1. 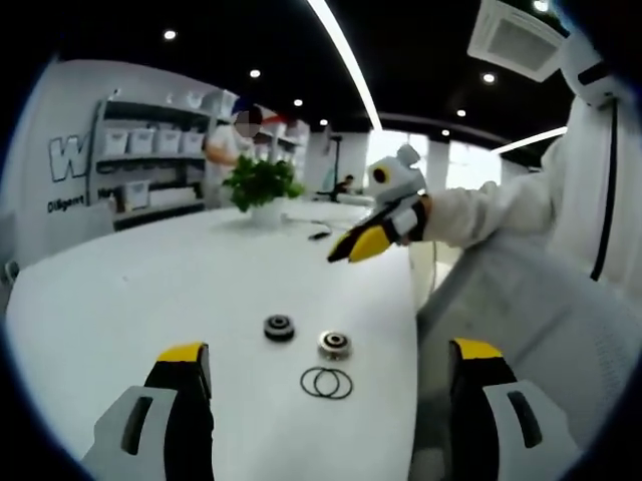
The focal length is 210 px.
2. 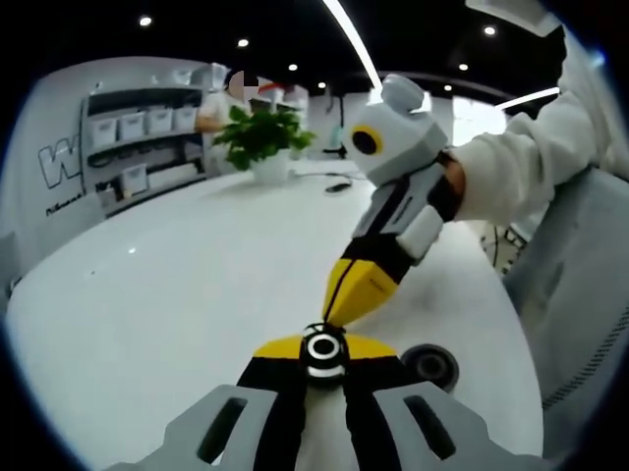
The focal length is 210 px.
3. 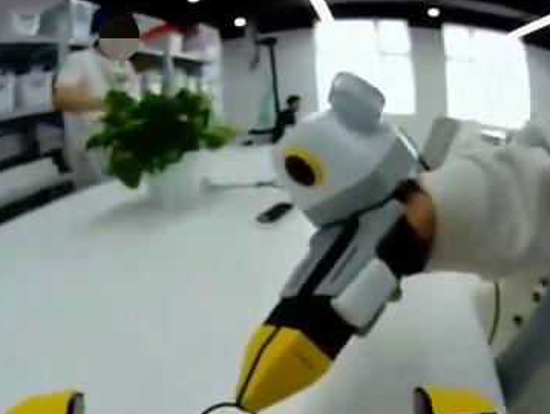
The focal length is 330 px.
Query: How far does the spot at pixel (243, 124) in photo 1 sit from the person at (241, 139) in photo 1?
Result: 13 centimeters
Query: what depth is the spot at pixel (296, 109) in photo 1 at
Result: 421 centimeters
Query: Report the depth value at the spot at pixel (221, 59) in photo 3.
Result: 496 centimeters
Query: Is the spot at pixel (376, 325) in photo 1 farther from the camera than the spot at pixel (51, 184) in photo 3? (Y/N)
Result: N
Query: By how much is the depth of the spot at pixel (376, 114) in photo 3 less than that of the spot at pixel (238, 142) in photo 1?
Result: 124 centimeters
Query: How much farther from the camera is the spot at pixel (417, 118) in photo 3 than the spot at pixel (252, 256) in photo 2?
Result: 453 centimeters
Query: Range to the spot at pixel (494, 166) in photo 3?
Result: 20 centimeters
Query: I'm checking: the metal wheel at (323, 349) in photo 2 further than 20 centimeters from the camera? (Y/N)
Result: N
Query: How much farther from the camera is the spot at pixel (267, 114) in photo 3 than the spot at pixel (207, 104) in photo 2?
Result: 110 centimeters
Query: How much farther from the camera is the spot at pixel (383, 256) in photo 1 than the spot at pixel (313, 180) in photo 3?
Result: 45 centimeters
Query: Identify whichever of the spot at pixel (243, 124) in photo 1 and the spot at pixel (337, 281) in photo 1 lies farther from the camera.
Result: the spot at pixel (243, 124) in photo 1
